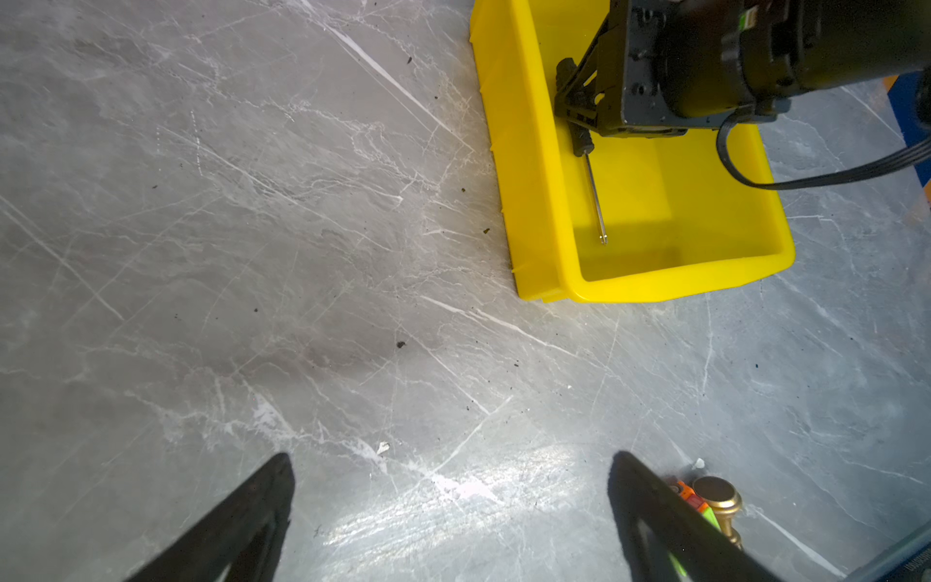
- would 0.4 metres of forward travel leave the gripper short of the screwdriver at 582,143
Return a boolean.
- false
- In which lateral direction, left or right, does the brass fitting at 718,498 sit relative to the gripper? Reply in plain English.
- Aligning the TCP with the brass fitting at 718,498 requires a shift to the right.
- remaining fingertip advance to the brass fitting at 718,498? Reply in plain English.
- The forward offset of the brass fitting at 718,498 from the gripper's fingertips along the gripper's pointing direction is 7.9 centimetres.
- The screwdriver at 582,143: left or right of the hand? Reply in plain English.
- The screwdriver at 582,143 lies to the gripper's right.
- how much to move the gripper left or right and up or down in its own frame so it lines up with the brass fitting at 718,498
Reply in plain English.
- The sideways and vertical offset from the gripper's axis to the brass fitting at 718,498 is 18.3 centimetres to the right and 14.0 centimetres down.
